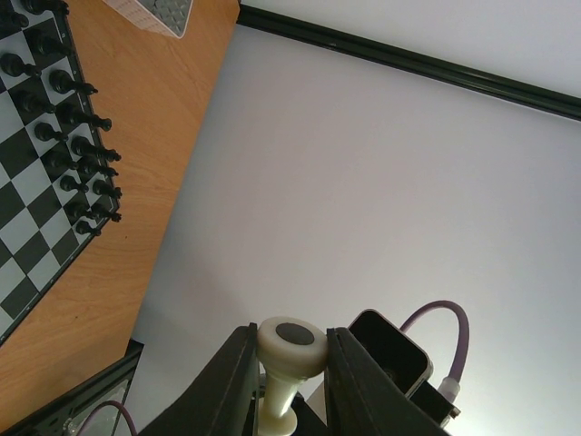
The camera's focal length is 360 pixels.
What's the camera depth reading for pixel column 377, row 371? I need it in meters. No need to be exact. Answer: 0.07
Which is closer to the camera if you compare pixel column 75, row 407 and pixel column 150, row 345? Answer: pixel column 75, row 407
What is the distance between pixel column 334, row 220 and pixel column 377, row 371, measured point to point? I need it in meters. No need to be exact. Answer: 0.67
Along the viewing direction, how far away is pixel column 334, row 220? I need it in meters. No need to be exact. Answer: 0.74
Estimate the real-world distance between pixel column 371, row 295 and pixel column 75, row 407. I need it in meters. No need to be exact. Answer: 0.54
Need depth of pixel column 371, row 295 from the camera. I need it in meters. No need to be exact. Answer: 0.72
